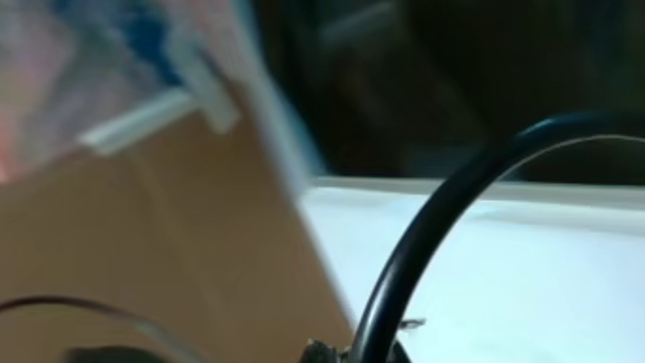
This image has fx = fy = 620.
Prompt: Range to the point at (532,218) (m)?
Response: 0.682

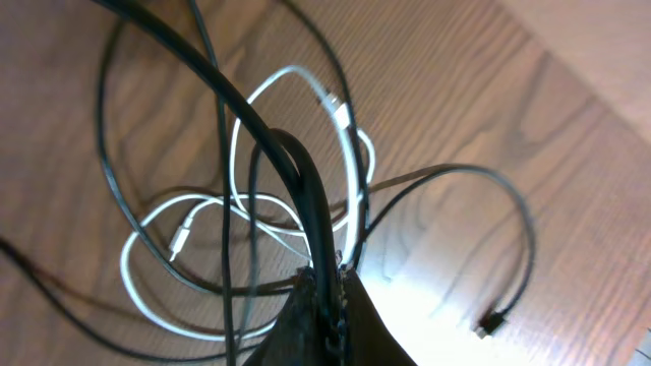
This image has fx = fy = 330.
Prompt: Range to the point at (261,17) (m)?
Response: 0.232

